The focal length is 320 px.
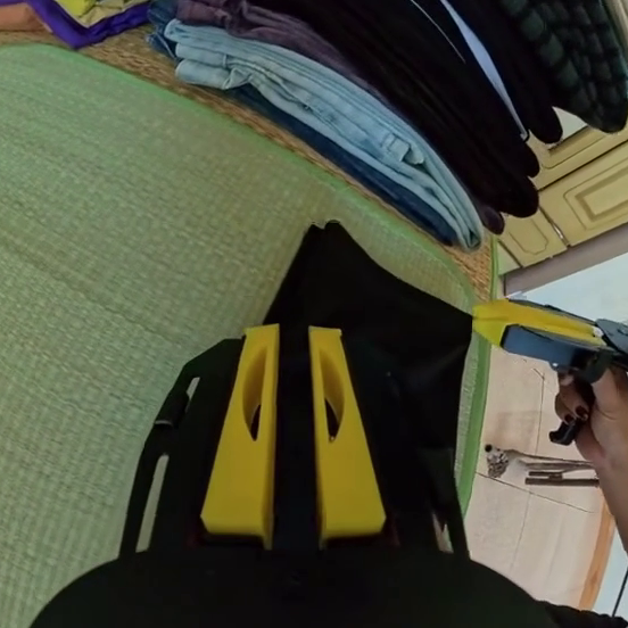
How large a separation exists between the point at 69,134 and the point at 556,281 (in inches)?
84.52

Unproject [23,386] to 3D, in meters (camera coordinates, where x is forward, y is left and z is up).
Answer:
(0.181, 0.227, -0.052)

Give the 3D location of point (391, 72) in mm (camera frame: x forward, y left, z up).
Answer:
(301, -91, 274)

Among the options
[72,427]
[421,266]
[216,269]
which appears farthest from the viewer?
[421,266]

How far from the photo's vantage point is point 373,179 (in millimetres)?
401

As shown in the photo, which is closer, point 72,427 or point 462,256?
point 72,427

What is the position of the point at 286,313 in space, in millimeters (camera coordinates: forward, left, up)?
(303, 26, 1)

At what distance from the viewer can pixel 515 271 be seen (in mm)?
1833

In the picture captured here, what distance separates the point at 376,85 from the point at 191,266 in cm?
28.8

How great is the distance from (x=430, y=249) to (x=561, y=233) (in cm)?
163.3

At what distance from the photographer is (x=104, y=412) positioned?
0.208m

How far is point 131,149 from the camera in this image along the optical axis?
279mm

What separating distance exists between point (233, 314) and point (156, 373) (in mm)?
86

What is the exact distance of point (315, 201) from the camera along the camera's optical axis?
0.367 meters

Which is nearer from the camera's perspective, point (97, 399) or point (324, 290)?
point (97, 399)

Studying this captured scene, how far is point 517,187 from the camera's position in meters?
0.384

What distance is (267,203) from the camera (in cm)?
33.5

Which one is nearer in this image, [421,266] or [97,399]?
[97,399]

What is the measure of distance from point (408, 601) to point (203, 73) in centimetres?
45.9

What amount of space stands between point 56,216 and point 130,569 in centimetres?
30.6

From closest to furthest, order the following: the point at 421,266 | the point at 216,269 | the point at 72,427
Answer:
1. the point at 72,427
2. the point at 216,269
3. the point at 421,266

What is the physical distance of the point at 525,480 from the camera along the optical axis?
4.867ft

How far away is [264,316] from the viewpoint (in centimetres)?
29.6
